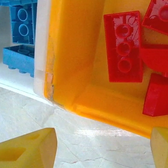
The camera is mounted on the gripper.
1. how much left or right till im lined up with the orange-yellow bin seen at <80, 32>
0.7 in left
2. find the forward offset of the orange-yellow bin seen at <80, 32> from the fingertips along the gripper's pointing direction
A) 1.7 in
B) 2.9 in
B
